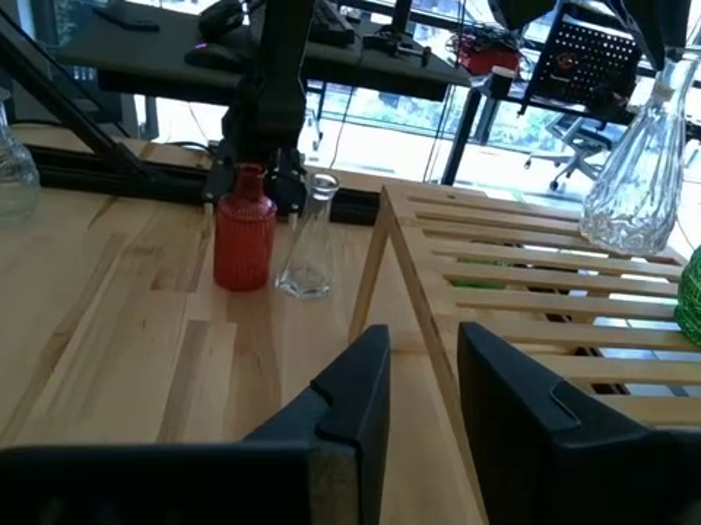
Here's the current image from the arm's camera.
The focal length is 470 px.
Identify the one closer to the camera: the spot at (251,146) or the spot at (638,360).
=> the spot at (638,360)
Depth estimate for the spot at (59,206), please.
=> around 0.572 m
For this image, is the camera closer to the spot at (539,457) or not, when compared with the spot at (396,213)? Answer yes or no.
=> yes
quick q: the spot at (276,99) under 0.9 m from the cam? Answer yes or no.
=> yes
